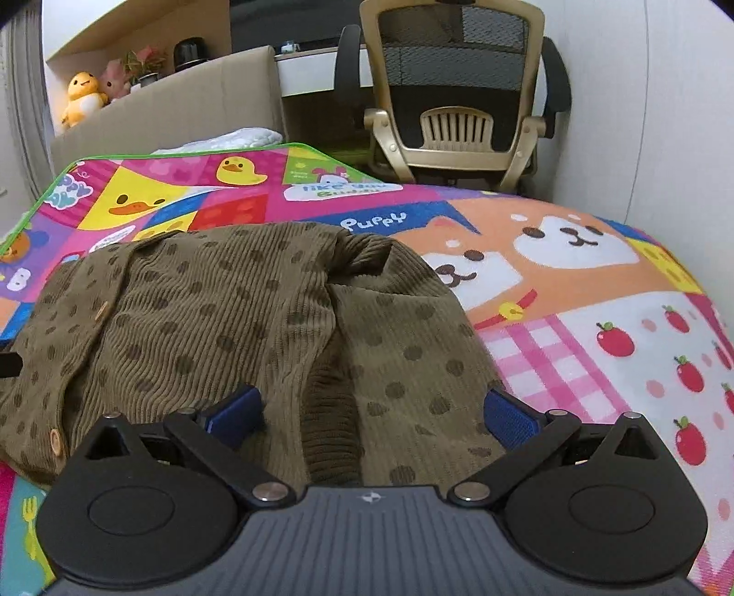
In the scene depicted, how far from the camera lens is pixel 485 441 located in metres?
0.117

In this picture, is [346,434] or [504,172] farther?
[504,172]

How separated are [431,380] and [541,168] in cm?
105.8

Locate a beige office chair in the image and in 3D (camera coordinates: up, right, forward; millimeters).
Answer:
(458, 92), at (577, 229, 736)

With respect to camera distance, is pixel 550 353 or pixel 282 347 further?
pixel 550 353

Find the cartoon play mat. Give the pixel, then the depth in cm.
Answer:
(573, 284), 21.7 cm

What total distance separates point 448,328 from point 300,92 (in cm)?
127.2

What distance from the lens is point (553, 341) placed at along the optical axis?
0.176m

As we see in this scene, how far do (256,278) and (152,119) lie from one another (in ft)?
4.806

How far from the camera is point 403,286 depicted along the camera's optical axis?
0.575ft

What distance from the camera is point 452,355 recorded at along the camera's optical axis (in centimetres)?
14.4

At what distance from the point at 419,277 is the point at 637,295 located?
185 mm

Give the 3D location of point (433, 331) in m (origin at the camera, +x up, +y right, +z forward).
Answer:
(-0.009, 0.028, 0.152)

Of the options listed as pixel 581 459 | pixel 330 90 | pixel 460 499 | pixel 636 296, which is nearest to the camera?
pixel 460 499

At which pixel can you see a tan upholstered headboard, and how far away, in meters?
(174, 109), 1.019 meters

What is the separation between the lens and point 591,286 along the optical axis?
21.6 cm

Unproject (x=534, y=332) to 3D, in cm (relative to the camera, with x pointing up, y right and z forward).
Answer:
(-1.2, 9.5, 18.4)

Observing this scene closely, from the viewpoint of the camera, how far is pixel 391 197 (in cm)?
35.1

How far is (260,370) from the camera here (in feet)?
0.440

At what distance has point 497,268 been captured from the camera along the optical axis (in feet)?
0.781
